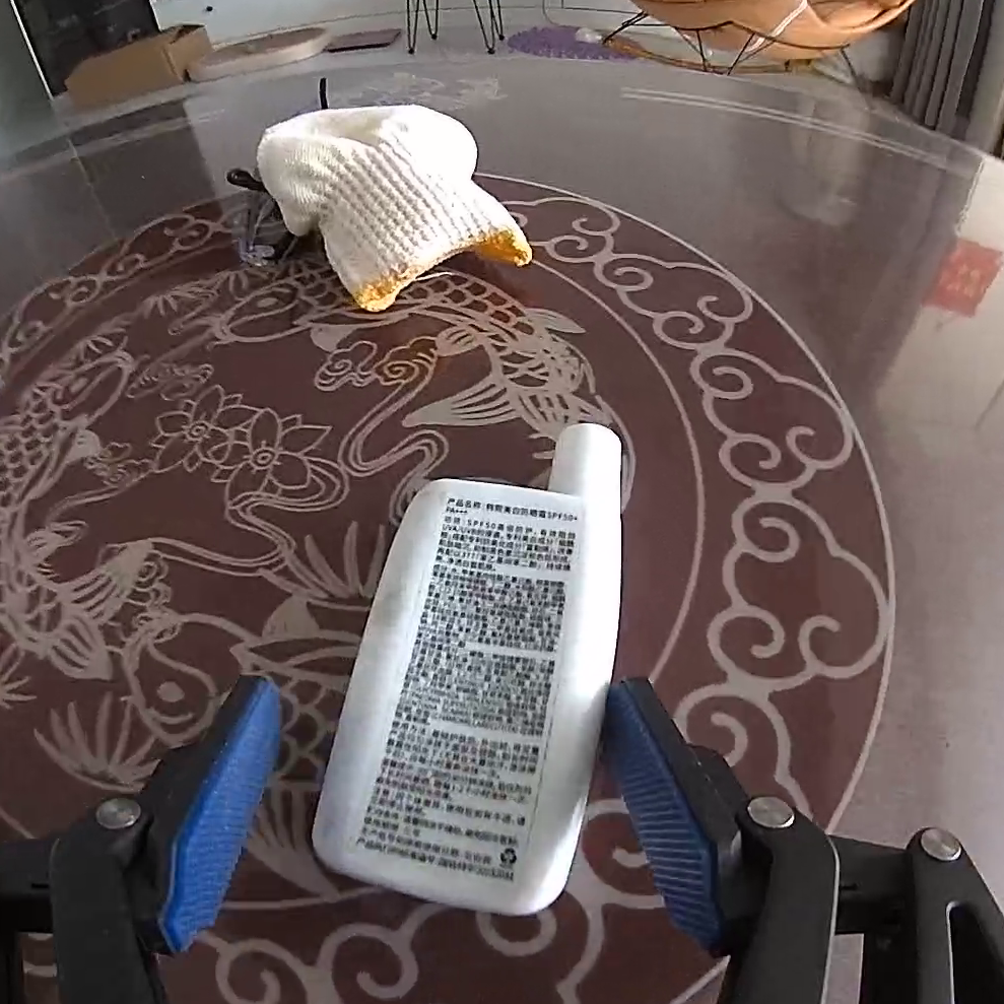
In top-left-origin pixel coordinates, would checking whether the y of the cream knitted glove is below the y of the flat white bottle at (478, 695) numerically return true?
Yes

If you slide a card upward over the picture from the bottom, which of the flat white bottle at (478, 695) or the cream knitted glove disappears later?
The cream knitted glove

